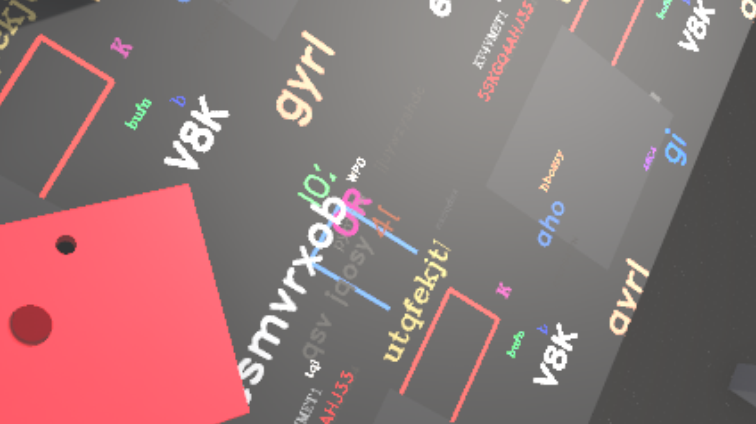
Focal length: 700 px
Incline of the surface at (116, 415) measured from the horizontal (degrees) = 0
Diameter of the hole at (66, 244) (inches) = 0.4
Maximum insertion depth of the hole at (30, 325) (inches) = 1.5
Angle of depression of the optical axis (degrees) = 65
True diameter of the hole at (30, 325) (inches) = 0.8
